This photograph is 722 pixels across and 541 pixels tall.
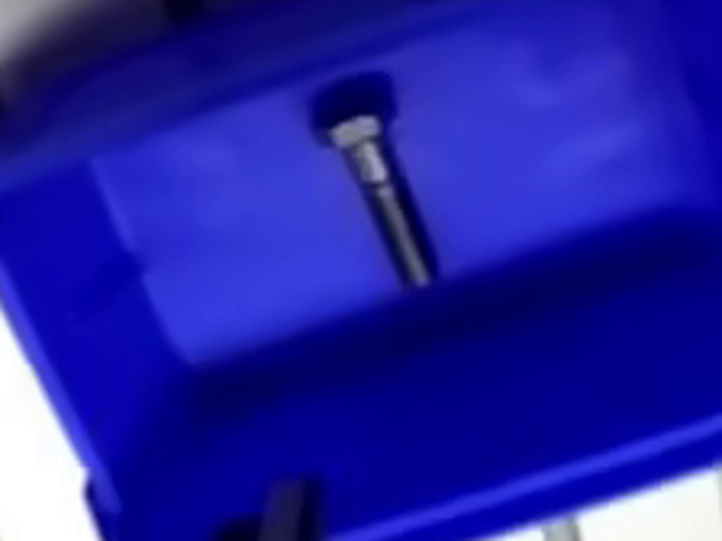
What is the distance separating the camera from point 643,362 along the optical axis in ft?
0.848

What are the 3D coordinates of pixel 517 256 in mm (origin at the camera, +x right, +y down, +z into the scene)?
(37, -4, 292)

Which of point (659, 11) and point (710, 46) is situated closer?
point (710, 46)

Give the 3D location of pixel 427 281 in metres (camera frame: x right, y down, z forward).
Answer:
(0.015, 0.003, 0.284)

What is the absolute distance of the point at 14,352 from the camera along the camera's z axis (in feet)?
0.970

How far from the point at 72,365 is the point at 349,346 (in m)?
0.069

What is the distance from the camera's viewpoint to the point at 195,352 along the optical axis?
0.296 meters

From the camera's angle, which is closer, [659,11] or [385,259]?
[659,11]

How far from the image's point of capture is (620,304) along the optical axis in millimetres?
280

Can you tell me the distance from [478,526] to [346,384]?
0.063 meters

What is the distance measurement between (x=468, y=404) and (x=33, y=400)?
0.364ft

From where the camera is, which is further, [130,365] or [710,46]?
[130,365]

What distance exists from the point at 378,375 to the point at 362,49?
0.109 m

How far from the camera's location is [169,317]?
0.292 meters

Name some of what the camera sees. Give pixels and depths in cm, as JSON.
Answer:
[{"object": "blue bin", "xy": [501, 439], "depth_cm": 25.2}]

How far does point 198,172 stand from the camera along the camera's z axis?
278 mm

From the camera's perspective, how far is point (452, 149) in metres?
0.280

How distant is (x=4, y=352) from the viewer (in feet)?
0.970
